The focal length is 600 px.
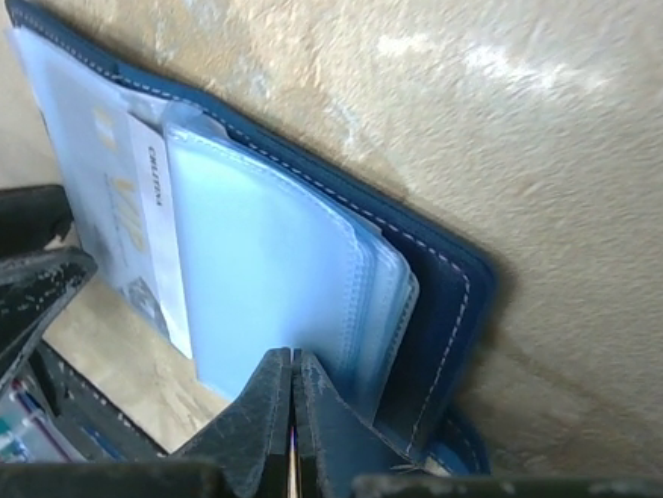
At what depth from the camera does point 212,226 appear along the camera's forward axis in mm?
144

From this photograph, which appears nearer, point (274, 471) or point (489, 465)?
point (274, 471)

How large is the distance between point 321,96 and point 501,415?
72 mm

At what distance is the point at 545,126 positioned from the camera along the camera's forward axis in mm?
86

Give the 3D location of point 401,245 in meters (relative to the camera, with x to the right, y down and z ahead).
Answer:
(0.013, 0.000, 0.111)

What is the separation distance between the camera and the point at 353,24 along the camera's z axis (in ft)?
0.33

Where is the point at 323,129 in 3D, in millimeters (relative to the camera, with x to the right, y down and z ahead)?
(-2, -23, 116)

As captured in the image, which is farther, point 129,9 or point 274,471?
point 129,9

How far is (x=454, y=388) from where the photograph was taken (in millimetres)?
120

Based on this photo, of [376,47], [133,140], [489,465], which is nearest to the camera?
[376,47]

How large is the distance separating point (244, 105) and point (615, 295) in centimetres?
8.1

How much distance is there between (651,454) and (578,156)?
53 mm

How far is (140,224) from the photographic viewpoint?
175mm

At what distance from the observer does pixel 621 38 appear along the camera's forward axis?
0.07m

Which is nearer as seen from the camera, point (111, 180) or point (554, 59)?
point (554, 59)

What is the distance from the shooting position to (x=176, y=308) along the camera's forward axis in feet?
0.61

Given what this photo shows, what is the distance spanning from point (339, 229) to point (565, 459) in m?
0.06

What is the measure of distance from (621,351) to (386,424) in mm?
59

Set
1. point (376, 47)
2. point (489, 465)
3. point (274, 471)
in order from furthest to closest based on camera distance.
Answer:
point (489, 465)
point (376, 47)
point (274, 471)

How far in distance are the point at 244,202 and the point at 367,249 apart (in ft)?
0.11

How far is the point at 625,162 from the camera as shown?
0.265ft

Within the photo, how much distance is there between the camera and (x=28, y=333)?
0.19 metres

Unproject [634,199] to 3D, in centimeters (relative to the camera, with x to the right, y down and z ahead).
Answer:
(4.1, -0.7, 8.2)
